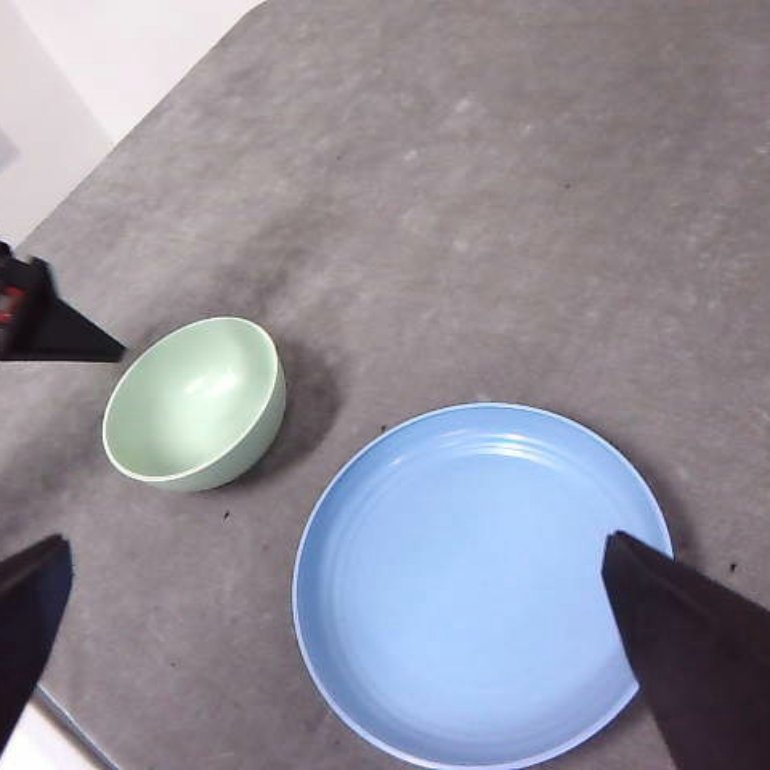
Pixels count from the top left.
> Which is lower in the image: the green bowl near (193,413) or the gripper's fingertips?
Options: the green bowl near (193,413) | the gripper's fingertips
the gripper's fingertips
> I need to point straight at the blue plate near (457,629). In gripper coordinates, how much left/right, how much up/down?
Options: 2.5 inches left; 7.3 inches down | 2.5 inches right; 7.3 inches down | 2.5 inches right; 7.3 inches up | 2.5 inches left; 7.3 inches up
2.5 inches right; 7.3 inches down
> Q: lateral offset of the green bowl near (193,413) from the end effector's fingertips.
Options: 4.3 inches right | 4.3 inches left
4.3 inches left
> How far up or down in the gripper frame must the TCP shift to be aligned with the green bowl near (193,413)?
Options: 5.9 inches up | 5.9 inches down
5.9 inches down
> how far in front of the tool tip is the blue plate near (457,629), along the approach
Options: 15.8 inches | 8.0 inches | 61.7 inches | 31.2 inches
8.0 inches
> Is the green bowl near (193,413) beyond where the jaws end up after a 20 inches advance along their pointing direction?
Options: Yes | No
No
